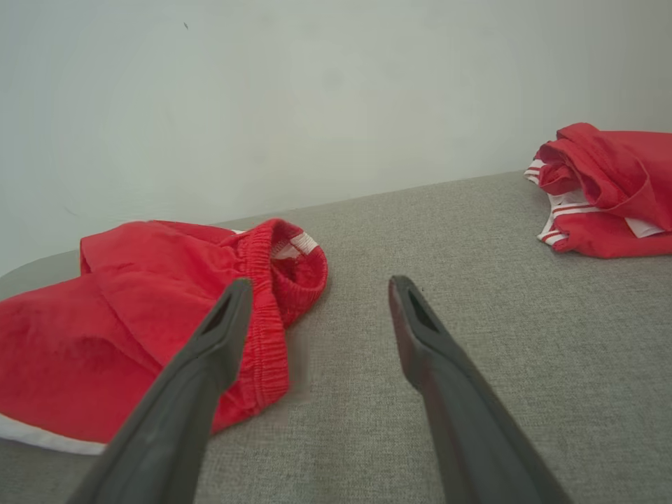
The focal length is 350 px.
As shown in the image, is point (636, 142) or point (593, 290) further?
point (636, 142)

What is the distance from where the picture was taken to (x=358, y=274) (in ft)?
0.87

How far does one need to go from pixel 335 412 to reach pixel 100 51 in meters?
0.61

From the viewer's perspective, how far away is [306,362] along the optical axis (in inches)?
8.10

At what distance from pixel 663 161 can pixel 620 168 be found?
0.089 ft

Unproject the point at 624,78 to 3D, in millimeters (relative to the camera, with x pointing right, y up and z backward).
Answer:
(373, 224, -428)

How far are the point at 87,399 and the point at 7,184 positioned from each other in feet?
2.35

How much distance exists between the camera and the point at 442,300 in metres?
0.22

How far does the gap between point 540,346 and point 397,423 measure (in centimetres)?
8.5

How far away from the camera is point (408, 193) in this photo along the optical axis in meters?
0.39

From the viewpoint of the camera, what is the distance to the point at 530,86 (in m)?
0.45

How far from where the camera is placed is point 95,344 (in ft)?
0.64

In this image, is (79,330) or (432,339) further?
(79,330)

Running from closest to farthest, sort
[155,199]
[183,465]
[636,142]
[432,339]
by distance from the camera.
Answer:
[183,465] < [432,339] < [636,142] < [155,199]

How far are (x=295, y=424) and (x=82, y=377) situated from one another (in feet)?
0.42

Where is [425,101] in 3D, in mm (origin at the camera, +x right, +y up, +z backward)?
(126, 210, -477)

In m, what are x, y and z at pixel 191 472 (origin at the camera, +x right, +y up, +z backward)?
(-0.027, -0.042, -0.064)

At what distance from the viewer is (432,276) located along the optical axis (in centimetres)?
24.2

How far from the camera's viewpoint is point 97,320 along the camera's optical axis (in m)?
0.20

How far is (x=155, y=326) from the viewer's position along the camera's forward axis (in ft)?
0.62

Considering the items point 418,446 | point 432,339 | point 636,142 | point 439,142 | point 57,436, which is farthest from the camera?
point 439,142

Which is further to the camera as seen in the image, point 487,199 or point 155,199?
point 155,199

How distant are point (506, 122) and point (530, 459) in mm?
516
